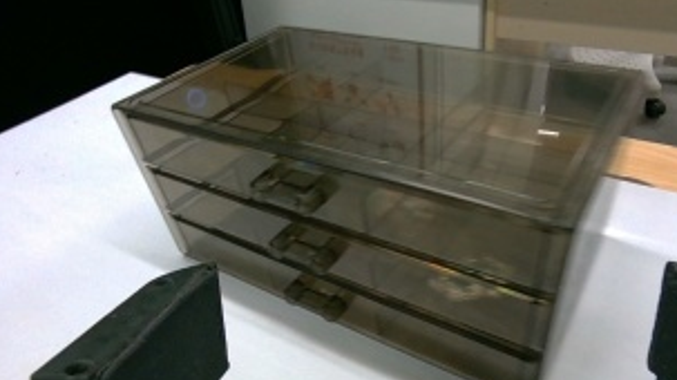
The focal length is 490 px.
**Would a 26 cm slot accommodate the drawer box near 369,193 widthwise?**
yes

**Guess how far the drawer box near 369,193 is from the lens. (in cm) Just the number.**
18.5

